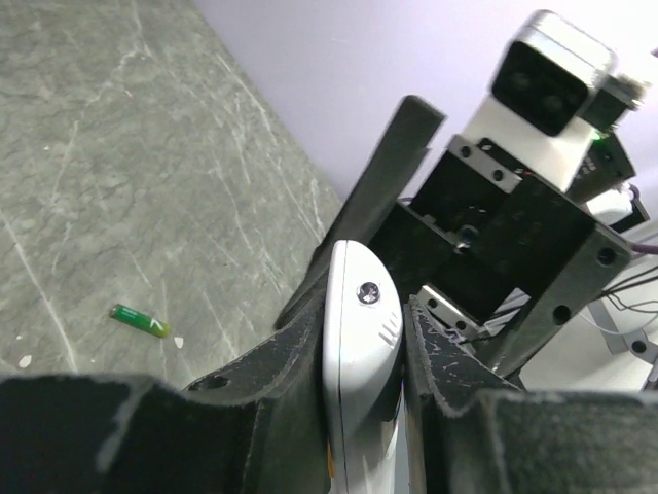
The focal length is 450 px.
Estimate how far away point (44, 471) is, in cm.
3.1
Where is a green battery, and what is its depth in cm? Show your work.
Position in the image: (145, 323)
Endpoints: (111, 309), (169, 333)
Size in the image = √((169 - 111)² + (333 - 309)²) = 63 px
True size ≈ 4.5 cm
Distance from the camera = focal length · true size / size in the image = 450 · 4.5 / 63 = 32.1 cm
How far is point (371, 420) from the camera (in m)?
0.104
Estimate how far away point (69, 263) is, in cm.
31.5
